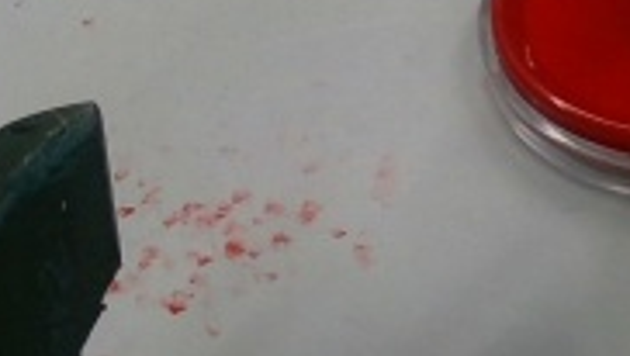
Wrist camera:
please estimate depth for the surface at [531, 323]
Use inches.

That's 5.1 in.

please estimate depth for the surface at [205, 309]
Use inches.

That's 6.1 in.

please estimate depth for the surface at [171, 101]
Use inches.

That's 7.5 in.

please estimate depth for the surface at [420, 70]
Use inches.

That's 6.7 in.

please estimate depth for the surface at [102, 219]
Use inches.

That's 4.0 in.

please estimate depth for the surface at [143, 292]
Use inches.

That's 6.3 in.

